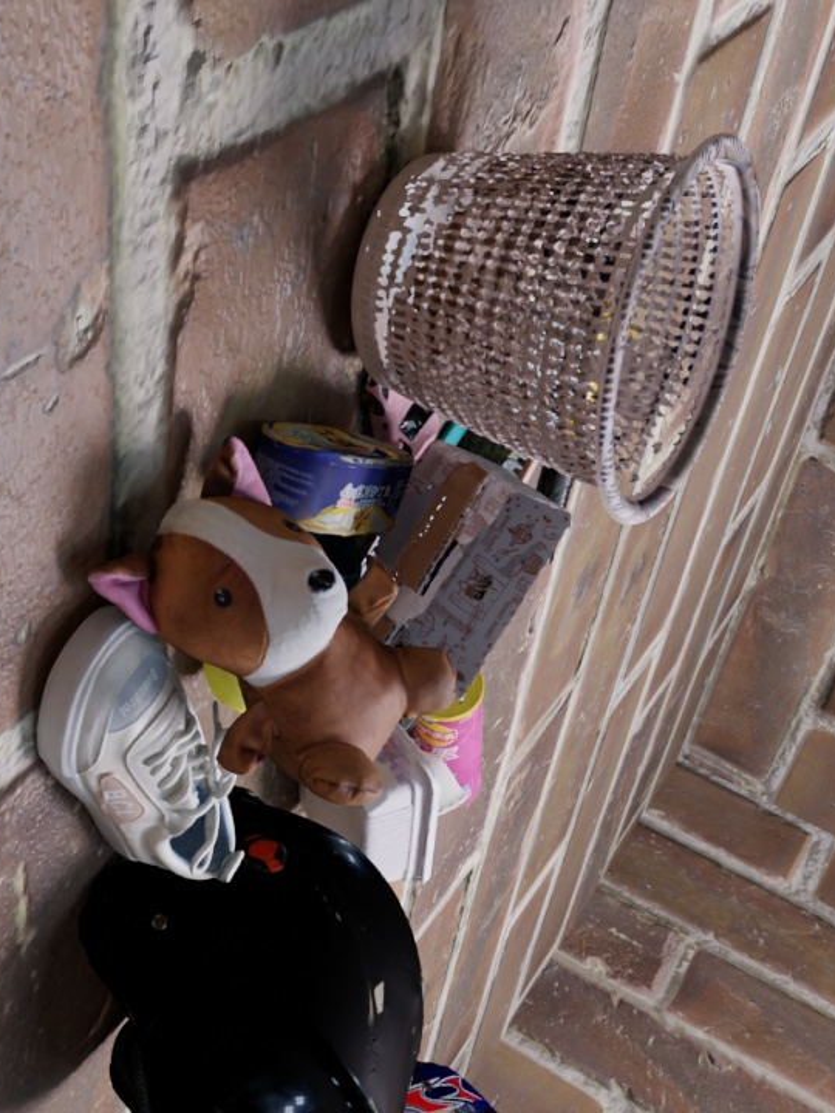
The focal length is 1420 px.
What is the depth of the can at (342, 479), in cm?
86.9
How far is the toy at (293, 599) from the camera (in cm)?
76.9
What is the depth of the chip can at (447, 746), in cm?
139.5
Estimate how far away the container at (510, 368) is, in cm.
103.8
